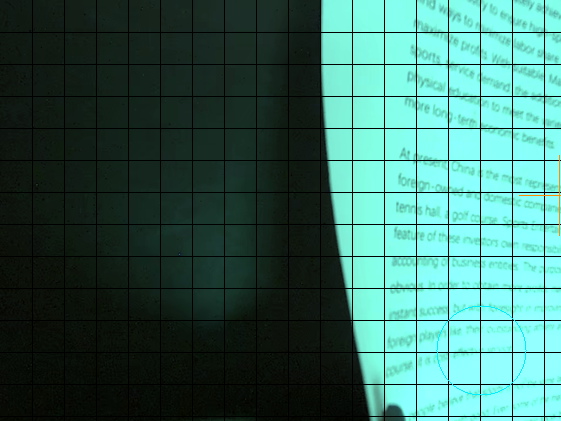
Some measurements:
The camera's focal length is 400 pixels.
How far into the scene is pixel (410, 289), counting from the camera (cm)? about 10.1 cm
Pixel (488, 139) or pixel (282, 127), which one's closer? pixel (282, 127)
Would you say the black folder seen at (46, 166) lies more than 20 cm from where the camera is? nope
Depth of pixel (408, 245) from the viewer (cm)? about 9.9 cm
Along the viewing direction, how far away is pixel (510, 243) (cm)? about 11.2 cm
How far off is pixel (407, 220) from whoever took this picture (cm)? about 9.8 cm
